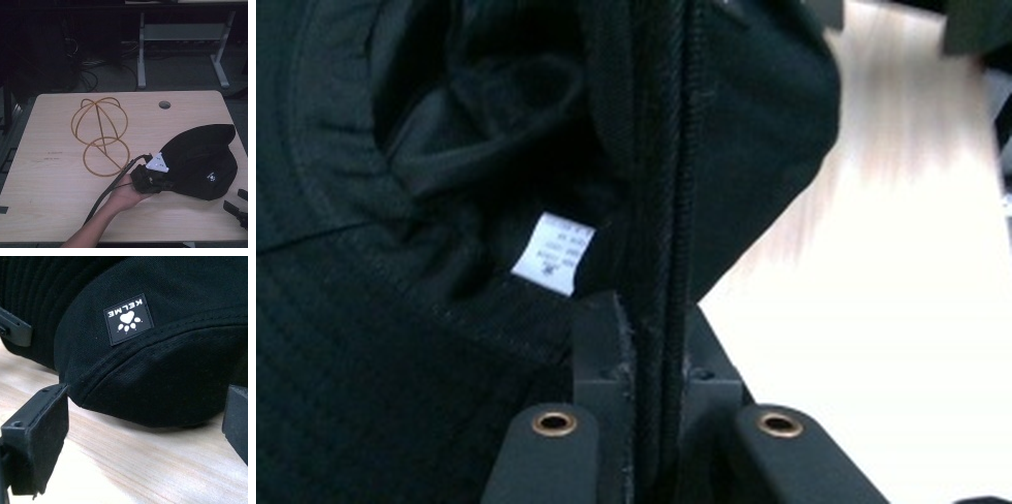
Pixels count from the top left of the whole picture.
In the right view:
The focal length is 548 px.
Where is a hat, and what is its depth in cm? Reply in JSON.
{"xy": [302, 253], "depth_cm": 17.6}
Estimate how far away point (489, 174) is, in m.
0.195
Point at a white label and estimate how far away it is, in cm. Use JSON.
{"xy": [552, 253], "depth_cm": 18.7}
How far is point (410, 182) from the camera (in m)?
0.190
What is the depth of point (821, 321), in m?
0.183
